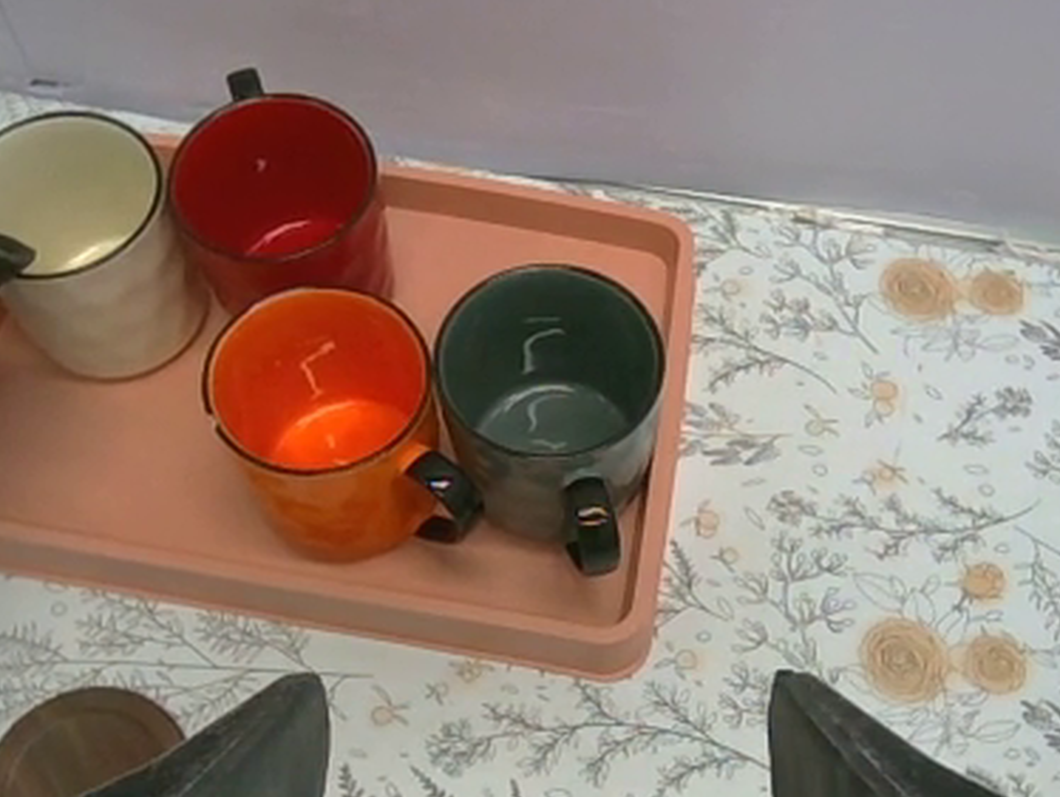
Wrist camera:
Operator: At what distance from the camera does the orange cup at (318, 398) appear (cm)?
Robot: roughly 50.7cm
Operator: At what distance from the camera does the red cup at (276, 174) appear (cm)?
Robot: roughly 50.9cm
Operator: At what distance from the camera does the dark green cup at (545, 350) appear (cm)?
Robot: roughly 47.9cm
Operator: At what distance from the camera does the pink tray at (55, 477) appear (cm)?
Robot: roughly 50.9cm
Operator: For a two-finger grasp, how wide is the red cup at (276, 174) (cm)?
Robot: roughly 8.7cm
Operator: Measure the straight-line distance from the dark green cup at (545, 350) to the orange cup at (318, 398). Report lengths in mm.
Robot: roughly 108mm
